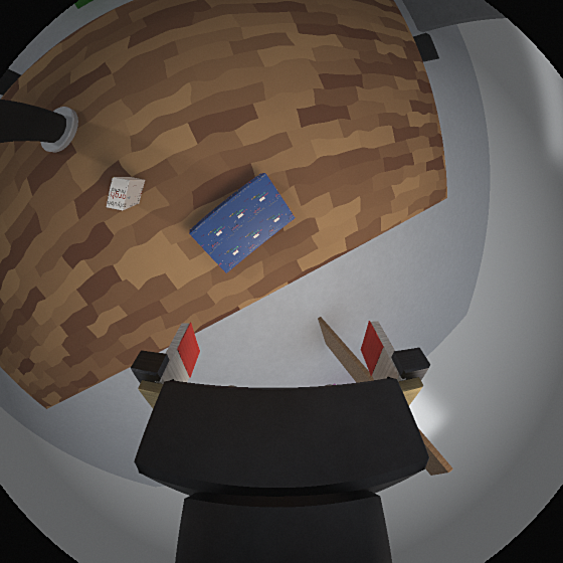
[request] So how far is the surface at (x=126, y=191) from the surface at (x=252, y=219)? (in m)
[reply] 0.226
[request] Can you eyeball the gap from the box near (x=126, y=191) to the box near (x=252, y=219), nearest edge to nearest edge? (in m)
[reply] 0.114
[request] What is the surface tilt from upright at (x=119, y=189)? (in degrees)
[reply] 90
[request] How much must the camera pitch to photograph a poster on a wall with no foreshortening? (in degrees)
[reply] 56
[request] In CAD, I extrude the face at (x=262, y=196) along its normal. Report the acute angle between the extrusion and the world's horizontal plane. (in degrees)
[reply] 90
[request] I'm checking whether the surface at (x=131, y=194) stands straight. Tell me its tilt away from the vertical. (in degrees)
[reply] 0
